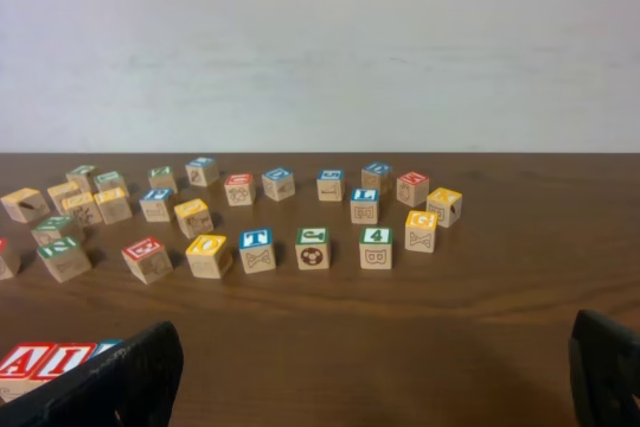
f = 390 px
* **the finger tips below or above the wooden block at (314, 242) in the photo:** below
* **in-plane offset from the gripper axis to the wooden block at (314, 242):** 52 millimetres left, then 108 millimetres down
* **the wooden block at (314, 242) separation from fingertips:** 277 millimetres
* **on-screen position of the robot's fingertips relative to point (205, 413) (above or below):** above
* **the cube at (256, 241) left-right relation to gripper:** left
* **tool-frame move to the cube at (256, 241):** 108 millimetres left, then 108 millimetres down, then 252 millimetres forward
